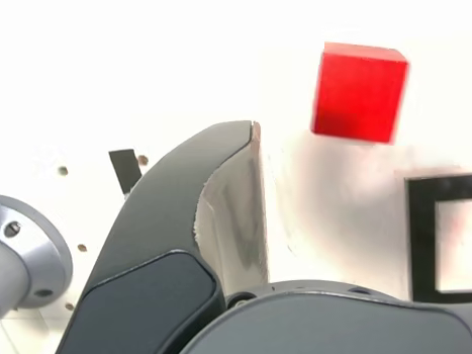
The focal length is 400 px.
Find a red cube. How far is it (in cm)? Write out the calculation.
Position in the image: (362, 80)
Edge pixels: (318, 86), (401, 98)
Size in pixels = √((401 - 318)² + (98 - 86)²) = 84 px
True size ≈ 3.8 cm
Distance = focal length · true size / size in pixels = 400 · 3.8 / 84 = 18.1 cm
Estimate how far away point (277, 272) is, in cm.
28.7
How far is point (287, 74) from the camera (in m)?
0.229
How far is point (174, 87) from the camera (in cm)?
24.3
